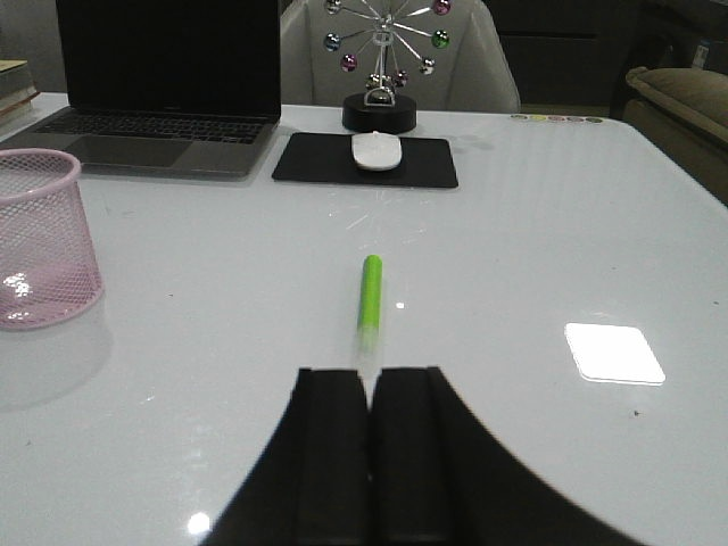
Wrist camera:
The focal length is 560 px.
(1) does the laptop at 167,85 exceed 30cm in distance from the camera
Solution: yes
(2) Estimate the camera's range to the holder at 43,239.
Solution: 36.7cm
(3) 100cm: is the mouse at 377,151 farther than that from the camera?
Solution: no
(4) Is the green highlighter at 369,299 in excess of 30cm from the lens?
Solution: yes
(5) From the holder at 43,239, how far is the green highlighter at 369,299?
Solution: 22.0cm
